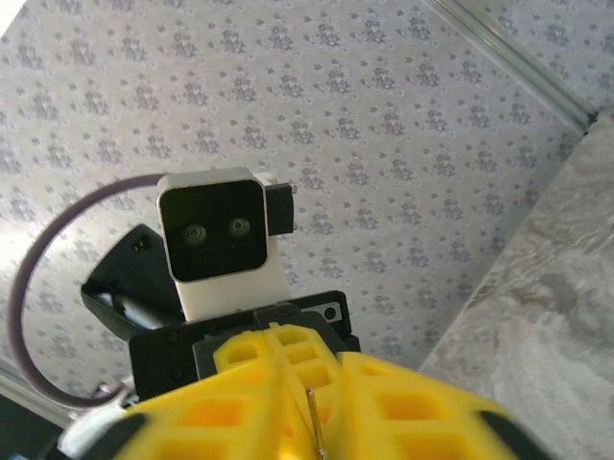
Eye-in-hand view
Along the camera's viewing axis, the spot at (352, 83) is 26 in out.
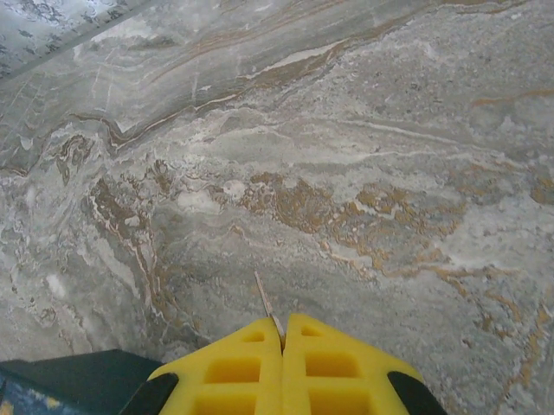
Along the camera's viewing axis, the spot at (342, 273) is 7 in out.
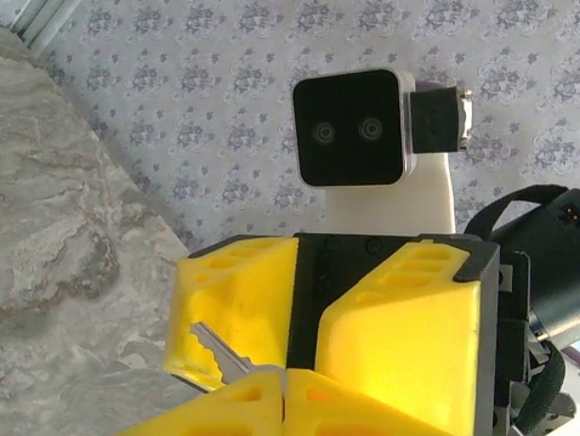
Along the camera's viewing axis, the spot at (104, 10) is 28 in out.
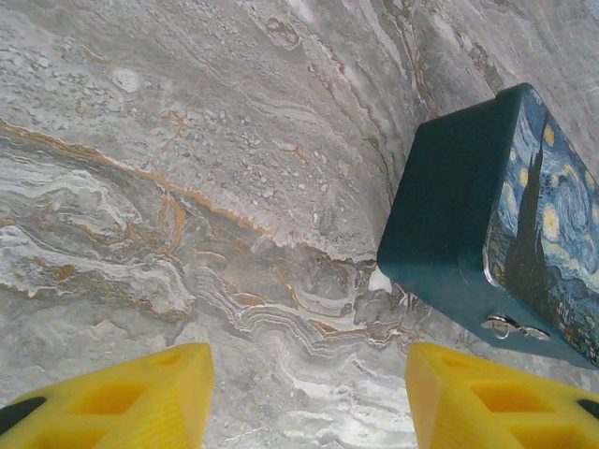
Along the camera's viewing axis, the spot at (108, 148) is 6 in out.
